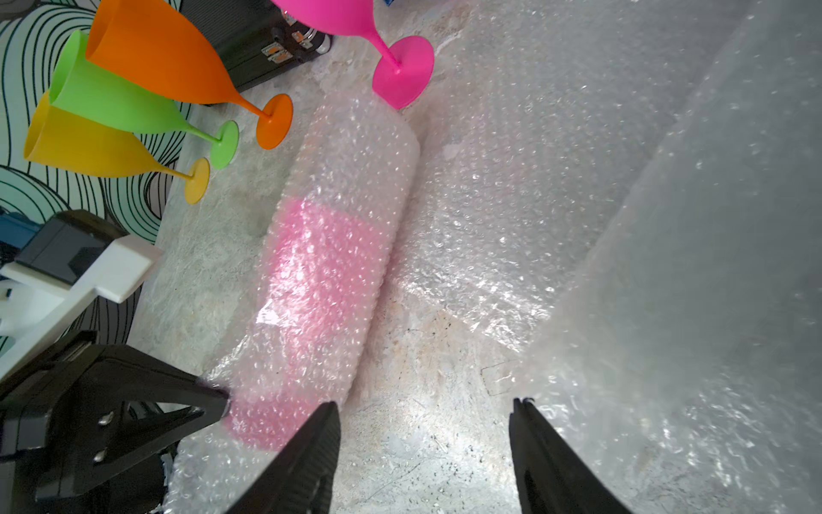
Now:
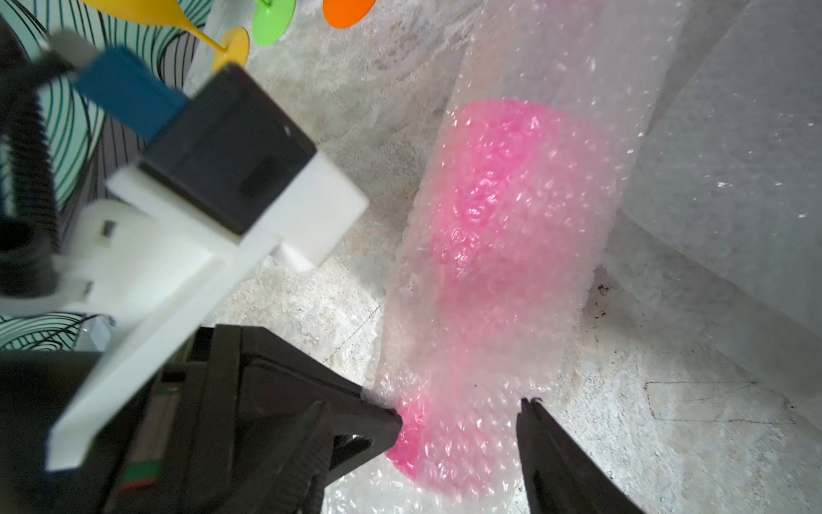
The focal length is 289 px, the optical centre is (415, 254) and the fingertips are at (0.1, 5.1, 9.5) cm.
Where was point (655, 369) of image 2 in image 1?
[484, 357]
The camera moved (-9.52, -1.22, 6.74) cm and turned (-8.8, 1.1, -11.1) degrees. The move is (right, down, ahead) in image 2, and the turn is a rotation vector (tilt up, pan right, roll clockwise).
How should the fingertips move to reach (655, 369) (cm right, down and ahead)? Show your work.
Same point in image 1: (484, 357)
Lens distortion: small
Corrected for the turn = (484, 357) rotated by (8.8, -1.1, 11.1) degrees = (459, 319)
Parallax in x = 459 − 655 = -196 px
Pixels from centre = 459 − 415 = 44 px
Depth = (focal length × move right − pixels from centre × move ahead) ÷ parallax = (289 × (-9.52) − 44 × 6.74) ÷ (-196) = (-2751.28 − 296.56) ÷ (-196) = -3047.84 ÷ (-196) = 15.6 cm
Right of the camera ≈ 13.0 cm
Down from the camera ≈ 5.8 cm
Offset = (right, down, depth) − fingertips = (13.0, 5.8, 15.6) − (0.1, 5.1, 9.5) = (12.9, 0.7, 6.1) cm
Between the fingers? no
